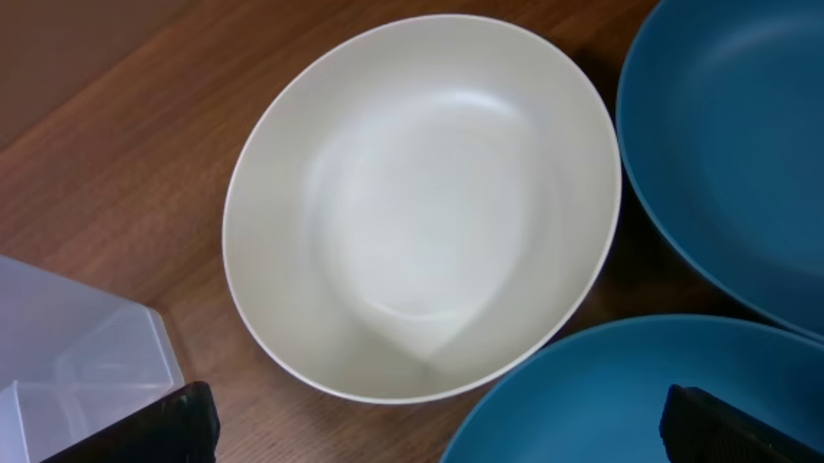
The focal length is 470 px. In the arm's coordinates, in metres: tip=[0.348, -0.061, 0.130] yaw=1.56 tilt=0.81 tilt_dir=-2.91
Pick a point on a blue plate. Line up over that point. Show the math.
Blue plate: pixel (560, 436)
Going straight down, the gripper lands at: (514, 406)
Offset right in the picture ~ 0.016 m
Offset up in the picture ~ -0.013 m
Picture right, in the arm's axes = (cos(yaw), sin(yaw)) = (cos(1.56), sin(1.56)) = (0.011, 1.000)
Picture up, in the arm's axes = (-sin(yaw), cos(yaw)) = (-1.000, 0.011)
Move = offset right * picture right + offset up * picture up = 0.016 * (0.011, 1.000) + (-0.013) * (-1.000, 0.011) = (0.013, 0.016) m
New position = tip + move = (0.348, -0.061) + (0.013, 0.016) = (0.361, -0.045) m
Length of the move = sqrt(0.013**2 + 0.016**2) = 0.021 m
Lined up before the move (within 0.02 m)? 0.021 >= 0.02, so no
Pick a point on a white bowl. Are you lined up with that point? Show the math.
White bowl: pixel (424, 189)
Going straight down, the gripper lands at: (514, 406)
Offset right in the picture ~ -0.053 m
Offset up in the picture ~ 0.120 m
Picture right, in the arm's axes = (cos(yaw), sin(yaw)) = (cos(1.56), sin(1.56)) = (0.011, 1.000)
Picture up, in the arm's axes = (-sin(yaw), cos(yaw)) = (-1.000, 0.011)
Move = offset right * picture right + offset up * picture up = -0.053 * (0.011, 1.000) + 0.120 * (-1.000, 0.011) = (-0.121, -0.052) m
New position = tip + move = (0.348, -0.061) + (-0.121, -0.052) = (0.227, -0.113) m
Length of the move = sqrt((-0.121)**2 + (-0.052)**2) = 0.132 m
Lined up (within 0.02 m)? 0.132 >= 0.02, so no
